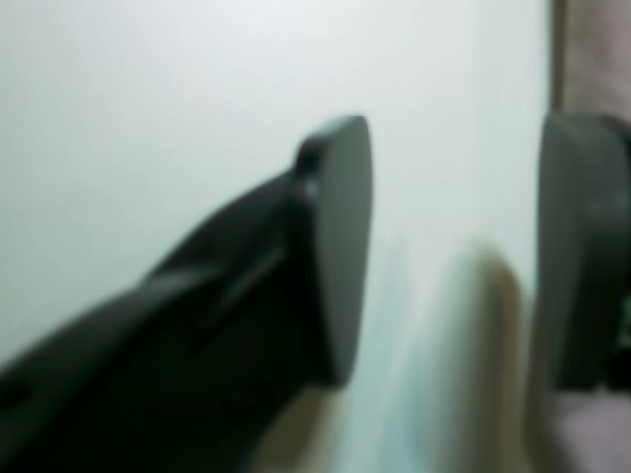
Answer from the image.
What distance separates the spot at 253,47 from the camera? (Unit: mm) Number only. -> 136
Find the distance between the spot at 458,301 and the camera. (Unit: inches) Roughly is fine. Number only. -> 5
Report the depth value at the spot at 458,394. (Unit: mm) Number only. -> 133
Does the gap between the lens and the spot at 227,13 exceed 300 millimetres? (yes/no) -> no
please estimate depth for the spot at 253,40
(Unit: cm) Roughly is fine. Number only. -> 14
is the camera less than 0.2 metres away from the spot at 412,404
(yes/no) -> yes
